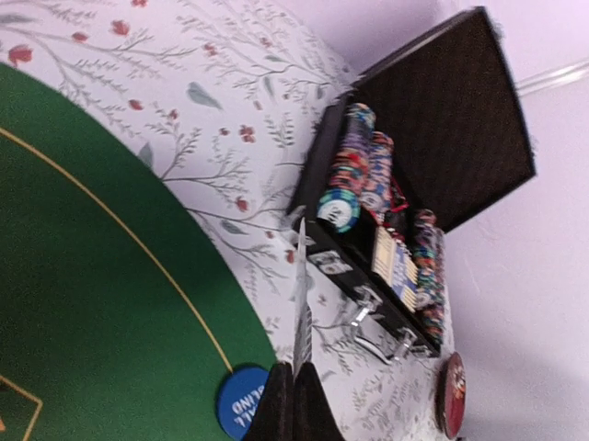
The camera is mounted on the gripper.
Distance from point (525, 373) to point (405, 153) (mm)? Approximately 521 mm.
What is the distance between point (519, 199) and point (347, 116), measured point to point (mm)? Roughly 474 mm.
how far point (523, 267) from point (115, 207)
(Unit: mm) Roughly 676 mm.
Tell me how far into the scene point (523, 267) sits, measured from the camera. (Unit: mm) It's 510 mm away.
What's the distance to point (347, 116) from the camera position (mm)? 315 mm from the camera.
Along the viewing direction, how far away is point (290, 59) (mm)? It's about 323 mm away.
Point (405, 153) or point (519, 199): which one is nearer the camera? That's point (405, 153).
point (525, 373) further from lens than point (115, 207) yes
